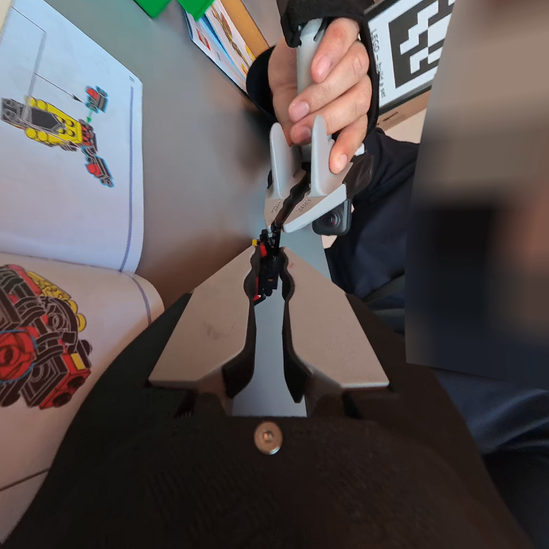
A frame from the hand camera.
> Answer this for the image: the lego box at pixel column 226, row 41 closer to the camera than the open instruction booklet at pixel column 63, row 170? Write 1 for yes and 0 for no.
0
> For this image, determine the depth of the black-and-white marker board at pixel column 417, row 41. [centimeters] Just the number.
55.3
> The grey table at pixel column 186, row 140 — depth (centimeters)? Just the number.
17.4
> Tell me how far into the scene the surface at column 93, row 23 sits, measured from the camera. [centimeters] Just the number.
13.5
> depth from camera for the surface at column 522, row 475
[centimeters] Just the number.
26.1
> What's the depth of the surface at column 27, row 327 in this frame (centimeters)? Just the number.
6.3
